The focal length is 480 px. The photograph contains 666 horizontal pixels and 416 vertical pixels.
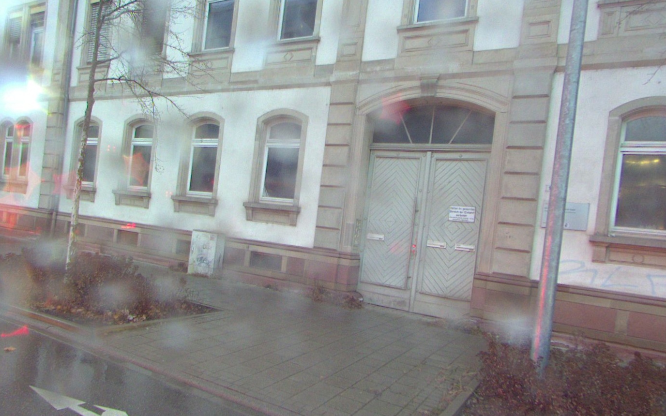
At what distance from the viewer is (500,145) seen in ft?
28.9

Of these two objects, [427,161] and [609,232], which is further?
[427,161]

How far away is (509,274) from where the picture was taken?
8.42 m

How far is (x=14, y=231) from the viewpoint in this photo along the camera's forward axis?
15.3 meters

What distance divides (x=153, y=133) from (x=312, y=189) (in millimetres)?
5303

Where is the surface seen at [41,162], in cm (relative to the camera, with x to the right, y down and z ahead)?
(-955, -145, 1501)

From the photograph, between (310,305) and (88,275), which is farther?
(310,305)

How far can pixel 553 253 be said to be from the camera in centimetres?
824

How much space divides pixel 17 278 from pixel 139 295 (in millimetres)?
2344

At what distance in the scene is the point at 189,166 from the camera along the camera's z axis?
40.6 ft

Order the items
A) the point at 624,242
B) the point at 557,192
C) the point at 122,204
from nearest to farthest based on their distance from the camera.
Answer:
the point at 624,242 < the point at 557,192 < the point at 122,204

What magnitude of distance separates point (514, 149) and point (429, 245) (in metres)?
2.31

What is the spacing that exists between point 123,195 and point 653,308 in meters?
12.3

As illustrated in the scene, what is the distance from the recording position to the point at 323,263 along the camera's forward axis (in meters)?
10.0

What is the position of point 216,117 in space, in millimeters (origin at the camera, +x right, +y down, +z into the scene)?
(-2938, -2177, 11885)

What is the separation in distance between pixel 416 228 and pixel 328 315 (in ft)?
8.93

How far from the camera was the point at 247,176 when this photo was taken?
11310 mm

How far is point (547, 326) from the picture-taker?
8.07 meters

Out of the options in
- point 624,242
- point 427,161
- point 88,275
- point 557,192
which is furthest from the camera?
point 427,161

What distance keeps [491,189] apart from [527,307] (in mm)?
2051

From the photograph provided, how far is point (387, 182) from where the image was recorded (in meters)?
10.2

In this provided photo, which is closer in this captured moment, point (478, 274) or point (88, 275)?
point (88, 275)

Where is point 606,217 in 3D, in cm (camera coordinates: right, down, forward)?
(431, 16, 795)
